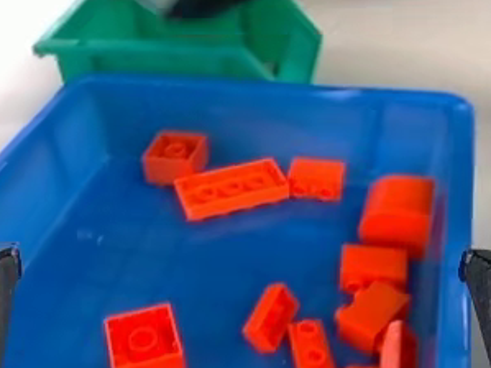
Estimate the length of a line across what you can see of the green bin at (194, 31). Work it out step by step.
Real size ≈ 19.0 cm
Edges: (50, 30), (319, 32)
Apparent size = √((319 - 50)² + (32 - 30)²) = 269 px
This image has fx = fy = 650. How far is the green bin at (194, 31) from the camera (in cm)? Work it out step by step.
Depth = focal length · real size / apparent size = 650 · 19.0 / 269 = 45.9 cm
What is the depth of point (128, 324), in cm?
28.8
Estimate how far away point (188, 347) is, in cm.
29.7
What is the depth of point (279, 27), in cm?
47.2
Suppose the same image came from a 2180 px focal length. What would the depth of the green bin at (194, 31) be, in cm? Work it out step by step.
Depth = focal length · real size / apparent size = 2180 · 19.0 / 269 = 154.0 cm
